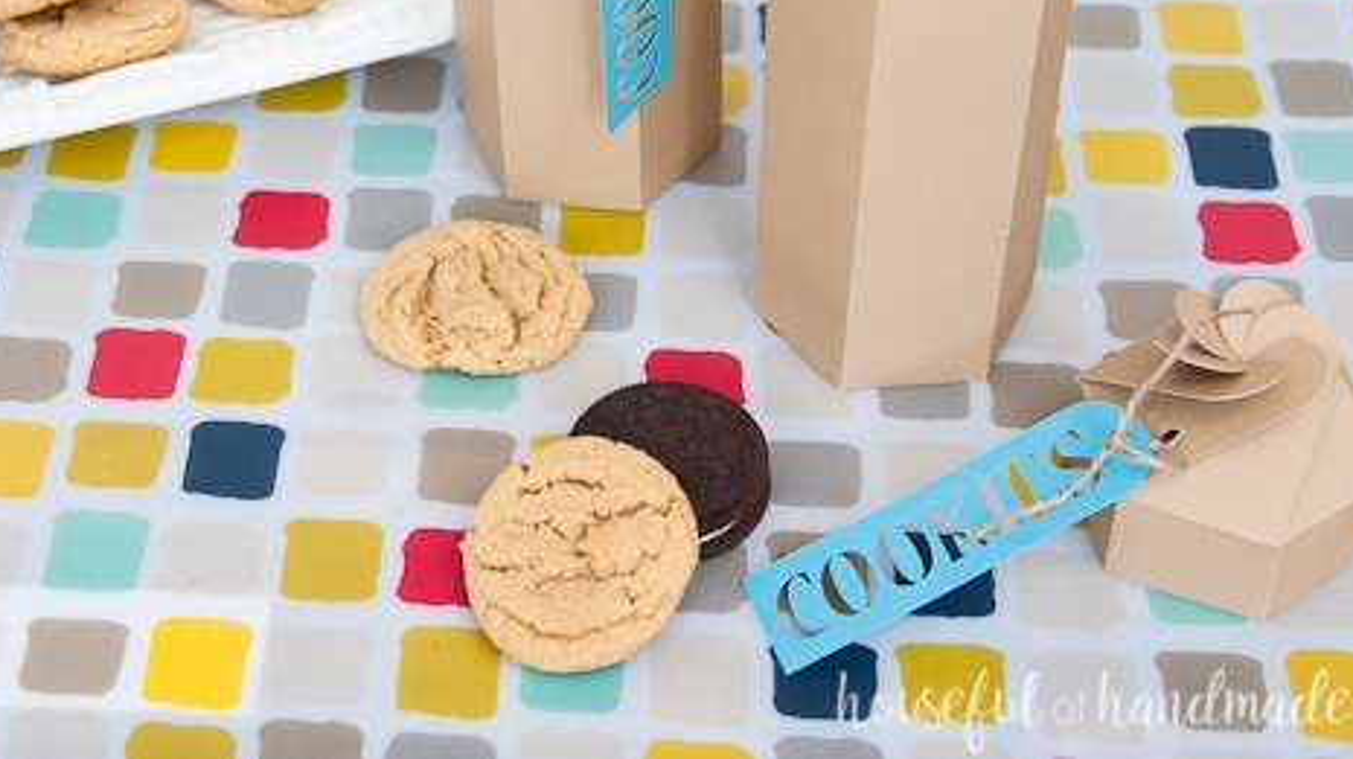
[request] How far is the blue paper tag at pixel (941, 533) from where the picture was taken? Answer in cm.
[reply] Looks like 71.1 cm.
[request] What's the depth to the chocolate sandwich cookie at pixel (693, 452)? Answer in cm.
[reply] 73.1 cm or so.
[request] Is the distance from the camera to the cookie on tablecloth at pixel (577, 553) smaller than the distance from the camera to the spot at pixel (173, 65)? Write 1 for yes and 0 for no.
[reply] 1
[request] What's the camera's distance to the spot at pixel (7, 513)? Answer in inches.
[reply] I'd estimate 29.1 in.
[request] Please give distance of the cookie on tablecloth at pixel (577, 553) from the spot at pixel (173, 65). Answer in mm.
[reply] About 196 mm, straight-line.
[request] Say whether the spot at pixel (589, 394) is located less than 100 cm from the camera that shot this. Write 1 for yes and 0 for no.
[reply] 1
